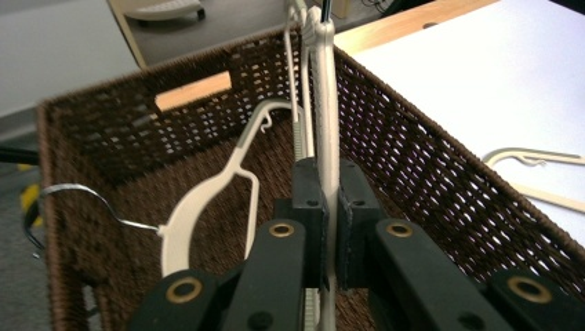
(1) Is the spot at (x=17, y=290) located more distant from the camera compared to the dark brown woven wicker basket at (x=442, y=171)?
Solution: yes
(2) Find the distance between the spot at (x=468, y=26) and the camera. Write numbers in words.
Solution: fifty-five centimetres
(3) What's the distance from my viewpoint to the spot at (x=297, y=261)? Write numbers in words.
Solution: six centimetres
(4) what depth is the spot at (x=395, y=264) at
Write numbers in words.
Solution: six centimetres
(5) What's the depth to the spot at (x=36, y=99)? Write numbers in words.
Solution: one hundred twenty-one centimetres
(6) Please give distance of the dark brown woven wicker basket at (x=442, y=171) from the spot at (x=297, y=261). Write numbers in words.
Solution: twenty-one centimetres
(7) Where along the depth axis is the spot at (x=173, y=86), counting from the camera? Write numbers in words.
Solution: twenty-nine centimetres
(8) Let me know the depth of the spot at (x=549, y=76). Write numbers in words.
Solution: forty-six centimetres
